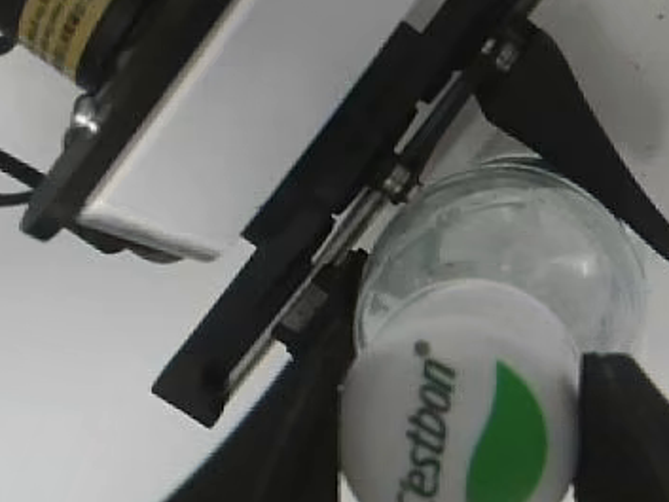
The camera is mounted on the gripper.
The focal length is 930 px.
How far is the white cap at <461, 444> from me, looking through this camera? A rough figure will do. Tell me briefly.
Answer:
The z-distance from the camera to the white cap at <461, 444> is 10cm.
